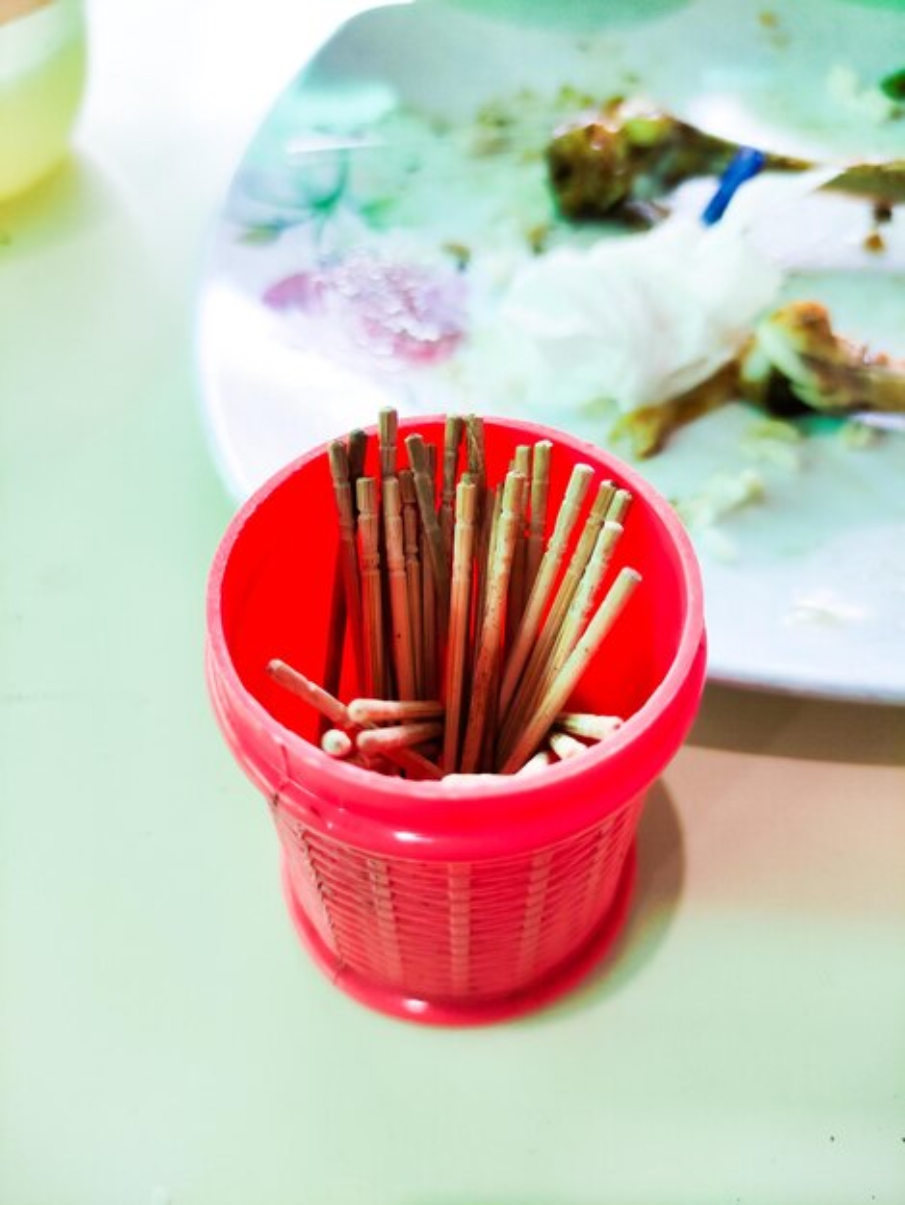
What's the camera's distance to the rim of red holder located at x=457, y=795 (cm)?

17.9 cm

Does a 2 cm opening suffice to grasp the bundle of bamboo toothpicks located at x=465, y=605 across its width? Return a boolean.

False

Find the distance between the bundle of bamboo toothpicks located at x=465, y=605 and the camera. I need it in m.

0.201 m

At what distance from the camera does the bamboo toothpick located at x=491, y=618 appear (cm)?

20.1 cm

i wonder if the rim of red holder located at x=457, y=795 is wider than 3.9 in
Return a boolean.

False

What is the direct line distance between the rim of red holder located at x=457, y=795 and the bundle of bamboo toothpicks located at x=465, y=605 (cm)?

2.8 cm

